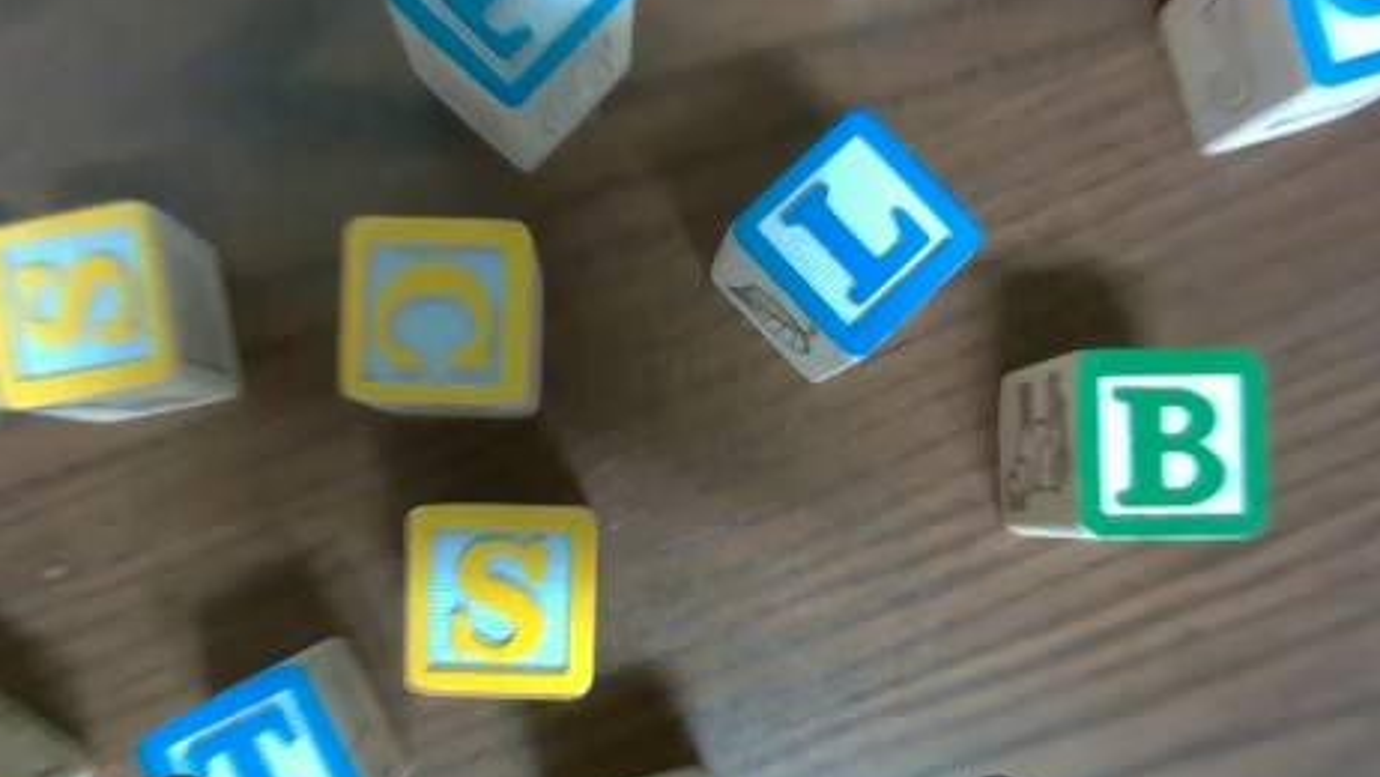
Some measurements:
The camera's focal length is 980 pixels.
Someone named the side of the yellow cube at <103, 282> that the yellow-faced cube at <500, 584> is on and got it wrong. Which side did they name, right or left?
Left.
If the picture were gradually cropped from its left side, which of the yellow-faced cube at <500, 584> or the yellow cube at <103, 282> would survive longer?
The yellow-faced cube.
